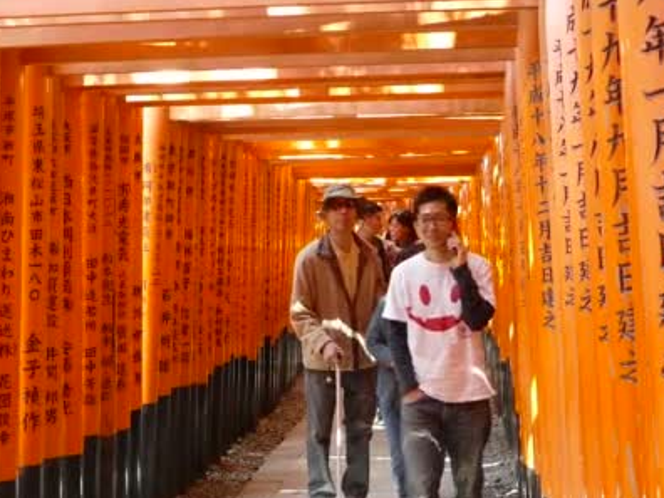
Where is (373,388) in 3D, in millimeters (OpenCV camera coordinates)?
(236, 800, 6455)

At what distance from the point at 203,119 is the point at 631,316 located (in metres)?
5.22

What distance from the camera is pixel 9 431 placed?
492 centimetres

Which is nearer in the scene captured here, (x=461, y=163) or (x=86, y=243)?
(x=86, y=243)

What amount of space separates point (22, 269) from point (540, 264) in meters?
2.34

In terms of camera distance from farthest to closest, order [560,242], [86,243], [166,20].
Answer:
1. [86,243]
2. [166,20]
3. [560,242]

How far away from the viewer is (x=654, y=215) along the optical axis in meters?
2.27

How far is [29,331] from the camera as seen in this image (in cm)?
520

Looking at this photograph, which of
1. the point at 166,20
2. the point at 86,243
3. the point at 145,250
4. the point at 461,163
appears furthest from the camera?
the point at 461,163

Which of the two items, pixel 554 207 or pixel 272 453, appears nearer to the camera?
pixel 554 207

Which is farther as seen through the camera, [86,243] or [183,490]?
[183,490]

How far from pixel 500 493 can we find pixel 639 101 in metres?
5.89

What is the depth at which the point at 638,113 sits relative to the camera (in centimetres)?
228

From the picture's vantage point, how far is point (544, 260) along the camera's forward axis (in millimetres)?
4639

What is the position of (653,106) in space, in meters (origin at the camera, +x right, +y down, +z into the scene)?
(0.63, -0.28, 2.24)

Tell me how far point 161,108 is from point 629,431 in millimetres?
5187

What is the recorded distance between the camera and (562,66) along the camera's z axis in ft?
11.5

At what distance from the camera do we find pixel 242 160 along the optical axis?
9911 mm

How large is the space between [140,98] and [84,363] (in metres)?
1.63

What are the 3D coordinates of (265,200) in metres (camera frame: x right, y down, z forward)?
(-0.69, -0.50, 11.63)

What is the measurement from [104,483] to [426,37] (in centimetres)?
296

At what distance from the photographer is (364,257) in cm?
663

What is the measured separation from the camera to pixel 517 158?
549 cm
